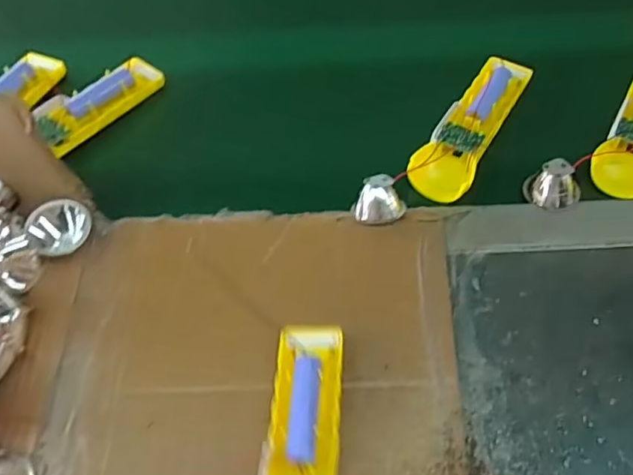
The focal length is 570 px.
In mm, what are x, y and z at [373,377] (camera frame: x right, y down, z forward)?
(38, 94, 378)

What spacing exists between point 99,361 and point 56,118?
0.698ft

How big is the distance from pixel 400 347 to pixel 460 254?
0.085 metres

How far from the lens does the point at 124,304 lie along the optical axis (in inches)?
16.57

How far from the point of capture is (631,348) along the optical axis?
1.195ft

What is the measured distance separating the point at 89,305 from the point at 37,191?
92mm

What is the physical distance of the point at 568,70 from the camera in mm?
457

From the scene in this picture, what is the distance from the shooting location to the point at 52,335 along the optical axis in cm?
41.3

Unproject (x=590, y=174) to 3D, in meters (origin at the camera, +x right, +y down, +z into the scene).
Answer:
(0.209, -0.048, 0.417)

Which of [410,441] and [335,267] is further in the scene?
[335,267]

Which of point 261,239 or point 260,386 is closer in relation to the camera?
point 260,386

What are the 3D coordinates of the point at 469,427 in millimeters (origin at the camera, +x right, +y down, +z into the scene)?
(99, 123, 358)

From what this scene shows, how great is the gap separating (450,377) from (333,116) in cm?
26.3

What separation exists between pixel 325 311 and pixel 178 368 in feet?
0.352

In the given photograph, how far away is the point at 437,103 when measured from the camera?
48.4cm

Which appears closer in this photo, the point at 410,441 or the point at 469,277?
the point at 410,441

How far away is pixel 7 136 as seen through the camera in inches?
15.19

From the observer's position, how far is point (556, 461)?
0.345 m

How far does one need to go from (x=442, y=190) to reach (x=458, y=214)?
2.3 centimetres

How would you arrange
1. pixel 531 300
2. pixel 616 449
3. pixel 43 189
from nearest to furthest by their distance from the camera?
pixel 616 449, pixel 531 300, pixel 43 189

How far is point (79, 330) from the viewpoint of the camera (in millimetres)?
414

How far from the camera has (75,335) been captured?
1.355 feet

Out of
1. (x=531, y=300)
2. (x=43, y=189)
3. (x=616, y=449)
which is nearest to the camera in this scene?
(x=616, y=449)
